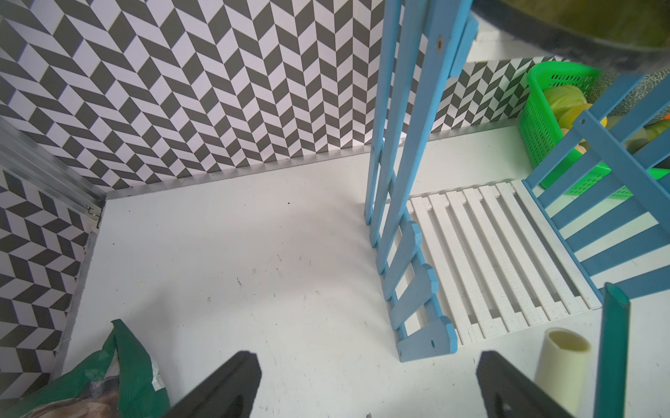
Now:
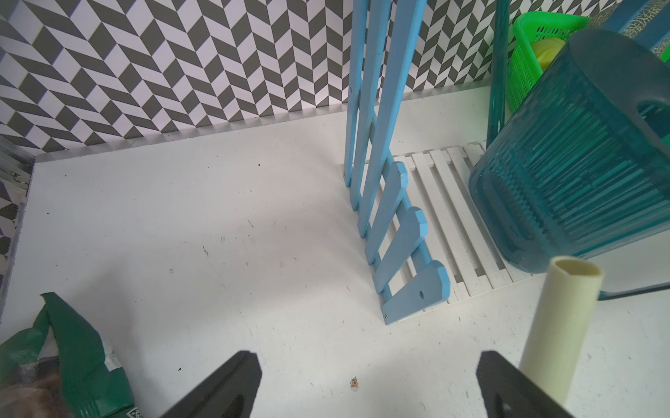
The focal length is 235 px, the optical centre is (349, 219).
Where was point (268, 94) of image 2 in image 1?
[299, 139]
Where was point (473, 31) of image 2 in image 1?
[487, 81]
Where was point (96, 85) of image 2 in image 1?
[161, 137]
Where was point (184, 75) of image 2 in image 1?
[231, 127]
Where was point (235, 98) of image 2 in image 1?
[270, 144]
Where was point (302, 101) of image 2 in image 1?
[328, 144]
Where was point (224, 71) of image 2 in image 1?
[264, 123]
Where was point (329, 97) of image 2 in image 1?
[353, 140]
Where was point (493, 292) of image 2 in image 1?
[509, 335]
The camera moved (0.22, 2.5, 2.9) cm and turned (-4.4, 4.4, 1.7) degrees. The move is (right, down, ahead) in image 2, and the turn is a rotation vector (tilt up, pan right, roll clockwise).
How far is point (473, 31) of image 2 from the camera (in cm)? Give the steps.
Same point in image 1: (487, 81)
Lens distortion: small, but non-square pixels can throw off triangulation
Depth ~ 41.8 cm
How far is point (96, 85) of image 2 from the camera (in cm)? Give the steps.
Same point in image 1: (161, 137)
Lens distortion: small, but non-square pixels can throw off triangulation
Depth ~ 30.5 cm
